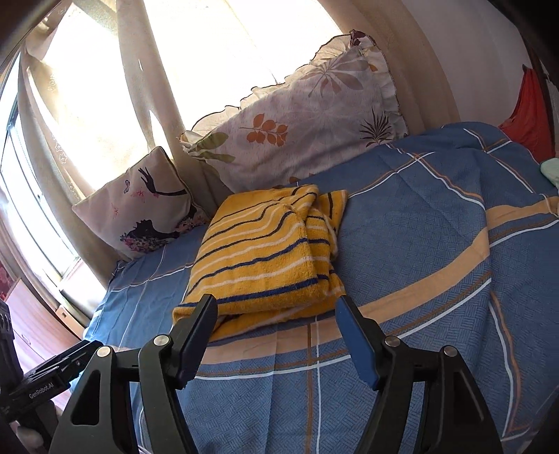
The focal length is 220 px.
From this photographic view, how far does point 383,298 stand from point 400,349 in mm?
122

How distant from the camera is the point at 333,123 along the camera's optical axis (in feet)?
1.218

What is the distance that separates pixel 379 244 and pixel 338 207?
0.307 ft

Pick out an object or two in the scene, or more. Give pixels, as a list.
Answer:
- red cloth (527, 108)

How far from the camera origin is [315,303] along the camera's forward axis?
0.182 m

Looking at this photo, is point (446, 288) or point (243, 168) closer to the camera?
point (446, 288)

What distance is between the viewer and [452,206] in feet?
0.632

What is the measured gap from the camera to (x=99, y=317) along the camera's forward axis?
1.462ft

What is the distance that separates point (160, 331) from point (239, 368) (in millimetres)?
182

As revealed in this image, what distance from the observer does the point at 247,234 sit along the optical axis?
0.262 meters

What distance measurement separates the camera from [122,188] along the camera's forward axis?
410 millimetres

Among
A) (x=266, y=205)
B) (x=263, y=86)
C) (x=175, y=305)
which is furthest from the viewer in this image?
(x=263, y=86)

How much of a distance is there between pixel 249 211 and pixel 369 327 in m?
0.256

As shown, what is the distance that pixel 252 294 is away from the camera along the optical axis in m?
0.192

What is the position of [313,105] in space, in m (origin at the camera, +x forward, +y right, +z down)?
(0.350, 0.071, -0.259)

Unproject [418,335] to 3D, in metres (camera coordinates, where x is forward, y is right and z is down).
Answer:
(0.132, 0.114, 0.076)

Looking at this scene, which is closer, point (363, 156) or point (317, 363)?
point (317, 363)

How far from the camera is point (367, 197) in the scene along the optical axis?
29.8cm
